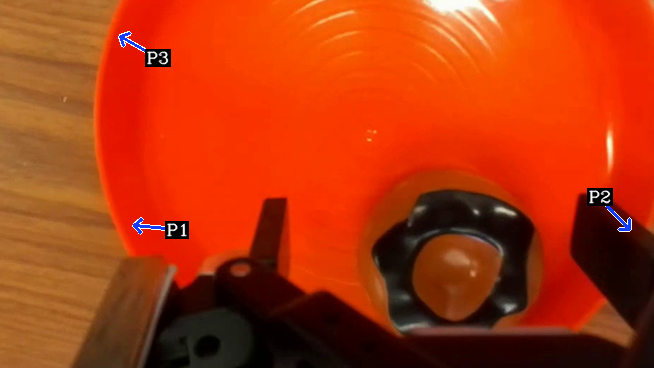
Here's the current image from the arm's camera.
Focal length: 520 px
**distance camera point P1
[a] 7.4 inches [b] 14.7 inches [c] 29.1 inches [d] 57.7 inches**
a

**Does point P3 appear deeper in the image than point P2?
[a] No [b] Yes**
b

